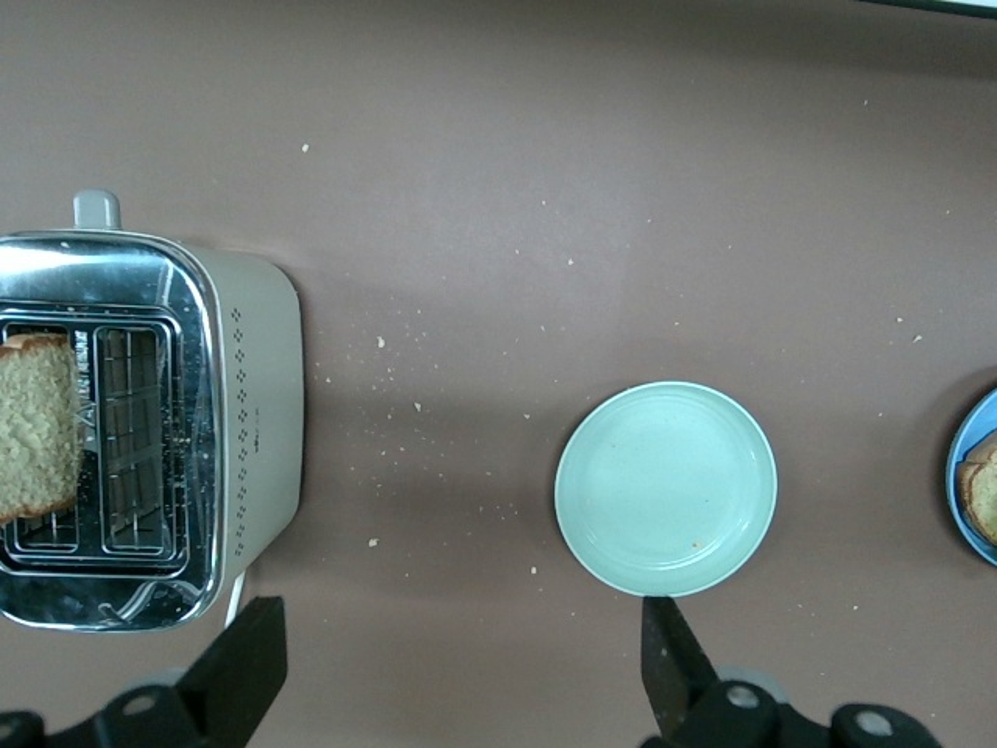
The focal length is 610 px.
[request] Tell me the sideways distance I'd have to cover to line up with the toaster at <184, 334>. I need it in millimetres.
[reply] 176 to the left
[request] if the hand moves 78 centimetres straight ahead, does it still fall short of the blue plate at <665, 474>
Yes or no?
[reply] No
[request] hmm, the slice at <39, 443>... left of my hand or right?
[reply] left
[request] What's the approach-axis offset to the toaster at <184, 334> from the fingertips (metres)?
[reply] 0.192
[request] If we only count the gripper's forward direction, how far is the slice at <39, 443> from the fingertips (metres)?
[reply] 0.190
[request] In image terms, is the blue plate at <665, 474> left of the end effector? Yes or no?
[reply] No
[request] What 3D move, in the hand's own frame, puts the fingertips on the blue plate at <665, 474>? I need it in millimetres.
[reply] 158 to the right, 57 down, 383 forward
